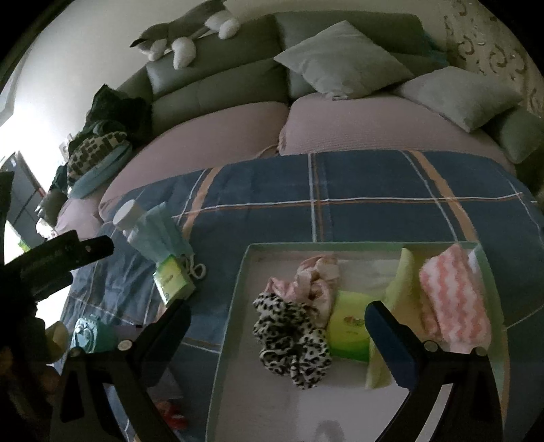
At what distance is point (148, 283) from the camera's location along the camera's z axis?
28.5 cm

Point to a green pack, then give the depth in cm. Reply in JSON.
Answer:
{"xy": [350, 326], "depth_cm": 16.7}

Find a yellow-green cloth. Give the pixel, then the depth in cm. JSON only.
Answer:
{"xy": [401, 282], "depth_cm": 16.3}

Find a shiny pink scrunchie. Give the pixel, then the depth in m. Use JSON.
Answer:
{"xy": [306, 285], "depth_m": 0.199}

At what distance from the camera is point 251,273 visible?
9.58 inches

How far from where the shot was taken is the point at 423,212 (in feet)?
0.81

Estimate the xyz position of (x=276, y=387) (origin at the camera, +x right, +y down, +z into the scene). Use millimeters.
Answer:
(1, 144, 168)

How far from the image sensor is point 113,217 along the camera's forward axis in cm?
43.4

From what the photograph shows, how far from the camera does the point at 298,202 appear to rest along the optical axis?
0.31 metres

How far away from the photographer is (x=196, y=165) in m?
0.50

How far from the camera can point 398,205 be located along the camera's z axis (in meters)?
0.27

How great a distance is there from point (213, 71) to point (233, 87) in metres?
0.18

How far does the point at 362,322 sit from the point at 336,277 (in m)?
0.06

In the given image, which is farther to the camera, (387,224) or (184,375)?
(387,224)

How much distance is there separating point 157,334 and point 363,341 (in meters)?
0.16

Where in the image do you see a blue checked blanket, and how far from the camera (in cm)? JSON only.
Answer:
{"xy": [374, 190], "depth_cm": 29.3}

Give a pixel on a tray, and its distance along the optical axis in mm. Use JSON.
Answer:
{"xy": [235, 306], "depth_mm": 207}

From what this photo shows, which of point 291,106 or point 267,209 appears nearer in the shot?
point 267,209

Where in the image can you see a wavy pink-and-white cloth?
(452, 299)

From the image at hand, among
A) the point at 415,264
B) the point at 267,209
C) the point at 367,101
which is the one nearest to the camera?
the point at 415,264

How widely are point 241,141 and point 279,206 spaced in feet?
1.08

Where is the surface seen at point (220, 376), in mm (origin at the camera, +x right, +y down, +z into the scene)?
(-52, 129, 162)

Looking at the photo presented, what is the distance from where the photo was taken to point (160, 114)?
86.1cm
